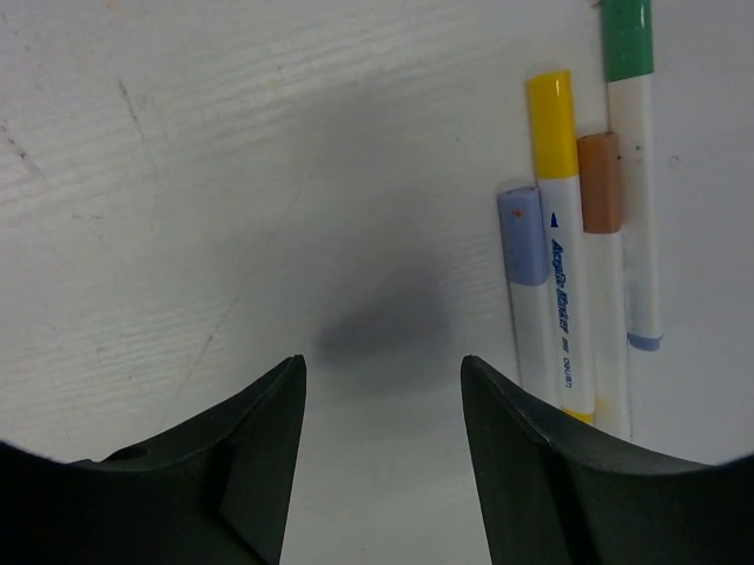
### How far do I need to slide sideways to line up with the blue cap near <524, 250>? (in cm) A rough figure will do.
Estimate: 5 cm to the right.

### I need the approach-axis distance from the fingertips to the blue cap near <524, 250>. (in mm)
I'd say 24 mm.

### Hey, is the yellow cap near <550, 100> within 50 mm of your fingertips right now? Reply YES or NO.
NO

